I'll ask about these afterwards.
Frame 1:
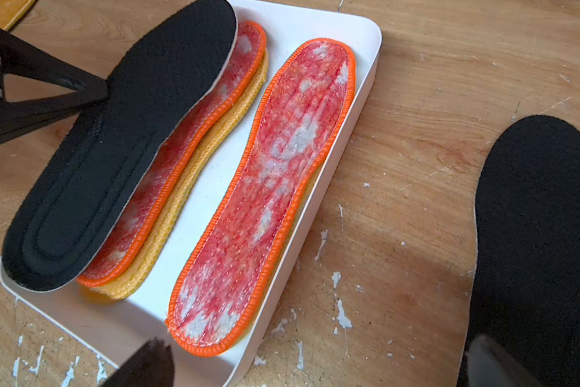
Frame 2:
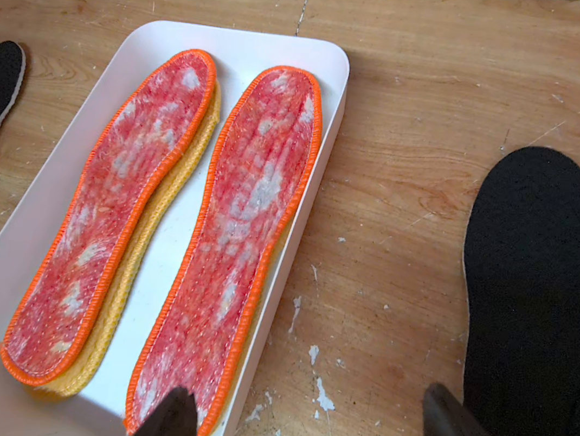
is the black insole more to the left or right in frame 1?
Left.

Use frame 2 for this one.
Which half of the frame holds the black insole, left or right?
Right.

